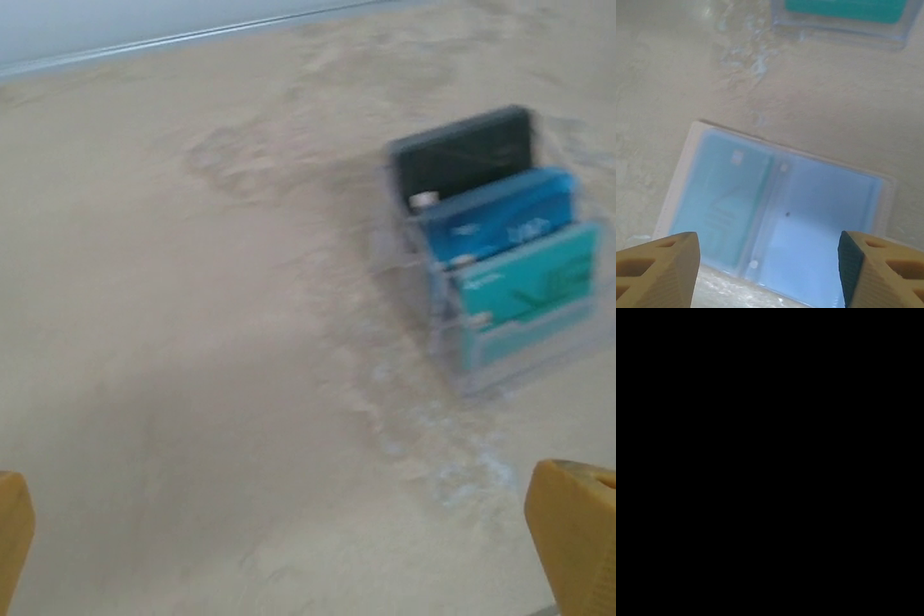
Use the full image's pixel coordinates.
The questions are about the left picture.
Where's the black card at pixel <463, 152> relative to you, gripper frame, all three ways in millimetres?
99 mm to the right, 30 mm up, 200 mm forward.
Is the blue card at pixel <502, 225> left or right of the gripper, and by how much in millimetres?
117 mm to the right.
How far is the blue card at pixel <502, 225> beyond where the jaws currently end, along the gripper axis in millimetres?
179 mm.
